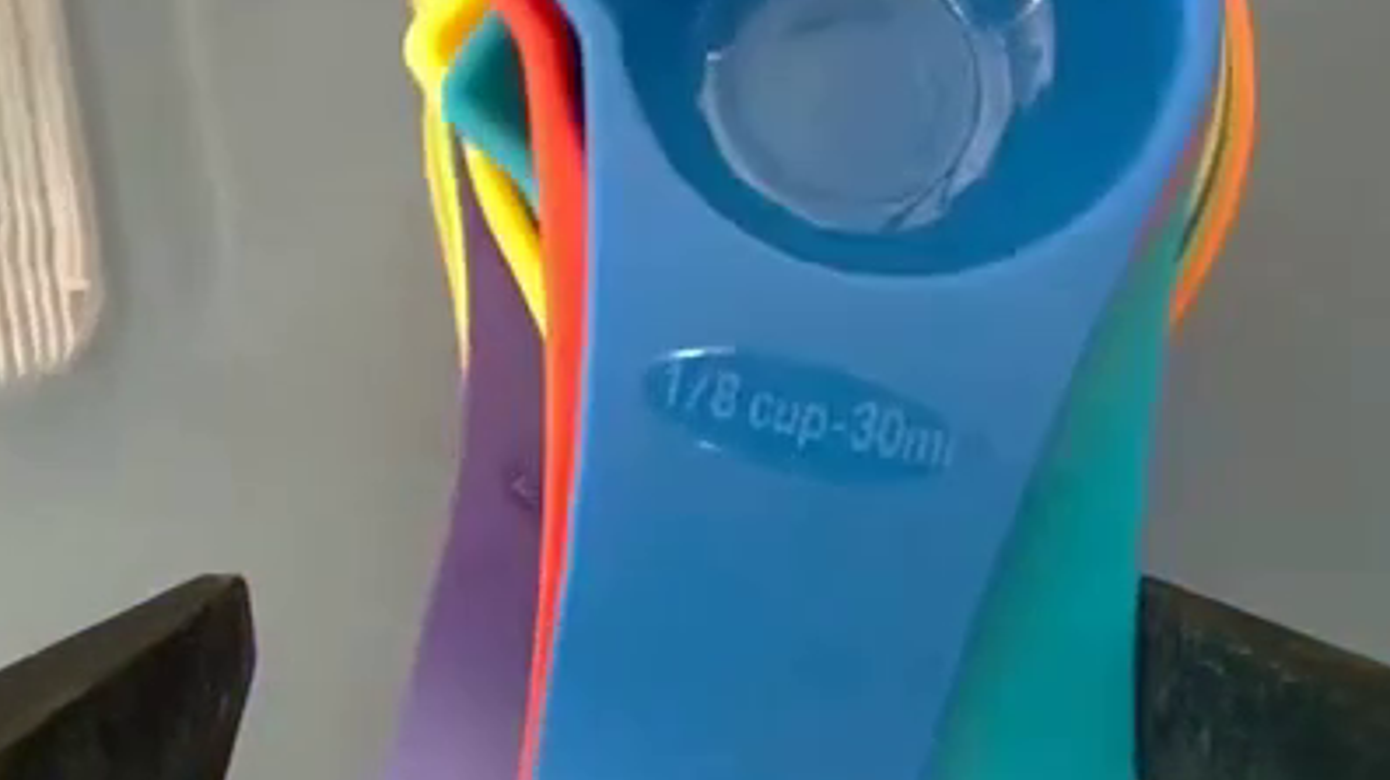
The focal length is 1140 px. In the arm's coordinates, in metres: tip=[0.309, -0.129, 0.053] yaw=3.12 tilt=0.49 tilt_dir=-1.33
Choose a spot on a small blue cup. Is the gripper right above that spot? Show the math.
Small blue cup: at (866, 106)
Spot straight below the gripper: (681, 625)
Error right in the picture ~ 0.017 m
Error up in the picture ~ 0.043 m
Picture right, in the arm's axes = (cos(yaw), sin(yaw)) = (cos(3.12), sin(3.12)) = (-1.000, 0.022)
Picture up, in the arm's axes = (-sin(yaw), cos(yaw)) = (-0.022, -1.000)
Move = error right * picture right + error up * picture up = 0.017 * (-1.000, 0.022) + 0.043 * (-0.022, -1.000) = (-0.018, -0.043) m
Goal = tip + move = (0.309, -0.129) + (-0.018, -0.043) = (0.291, -0.172) m
Length of the move = sqrt((-0.018)**2 + (-0.043)**2) = 0.047 m
Lined up (within 0.02 m)? 0.047 >= 0.02, so no
